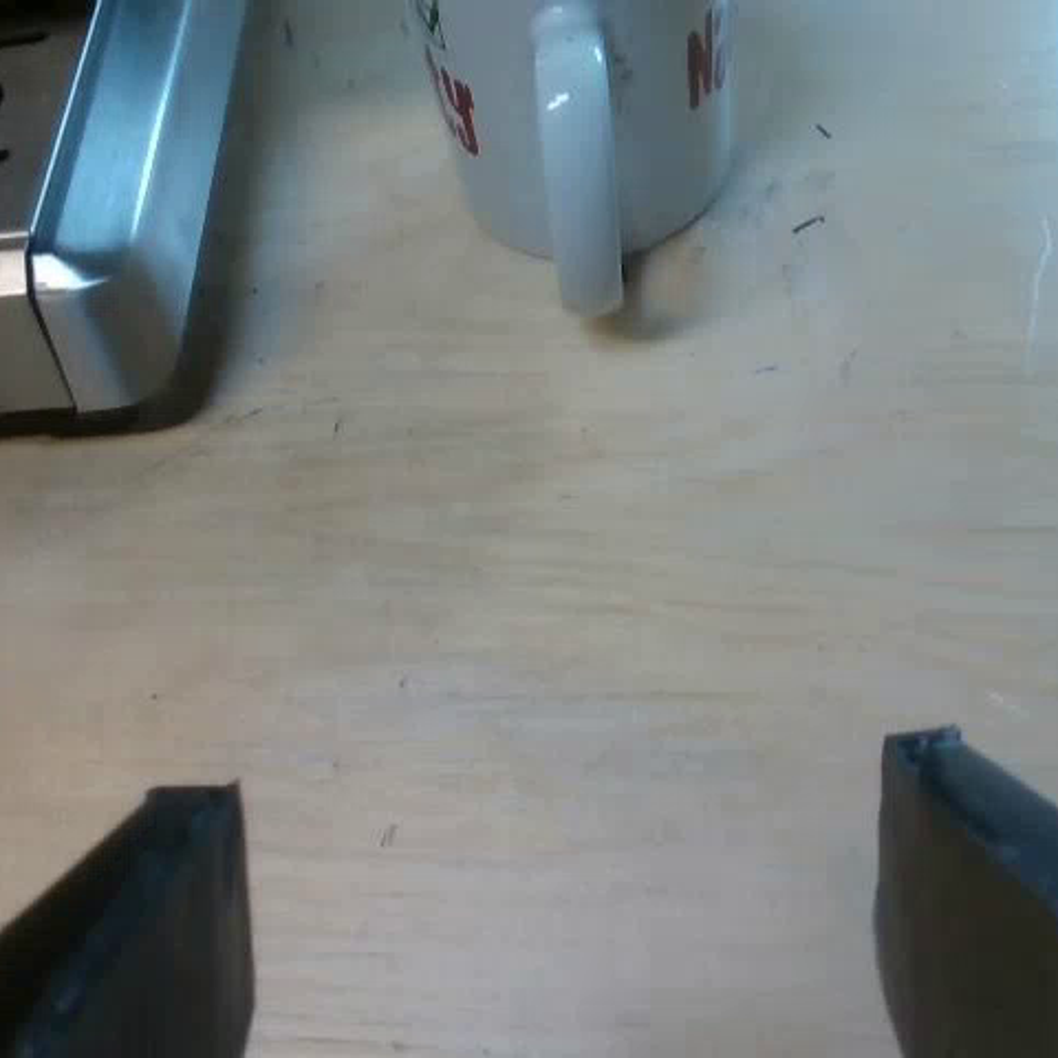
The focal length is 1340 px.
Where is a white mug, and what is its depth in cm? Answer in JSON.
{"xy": [585, 109], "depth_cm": 30.2}
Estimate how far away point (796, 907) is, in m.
0.28
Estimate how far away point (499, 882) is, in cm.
28.9
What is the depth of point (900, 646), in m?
0.30
